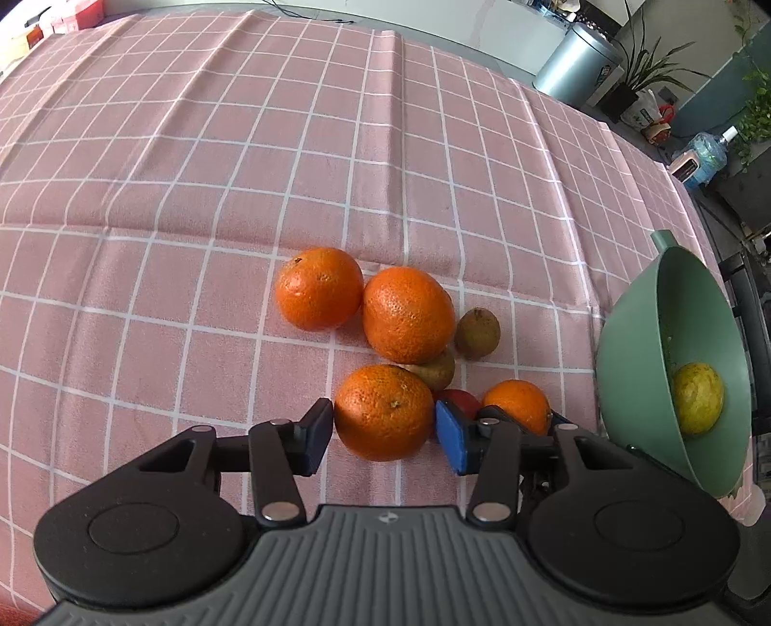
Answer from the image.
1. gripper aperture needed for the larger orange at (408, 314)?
Something like 0.042 meters.
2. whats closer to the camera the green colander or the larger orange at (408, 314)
The larger orange, it seems.
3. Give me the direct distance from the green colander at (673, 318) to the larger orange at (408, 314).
The distance is about 0.286 meters.
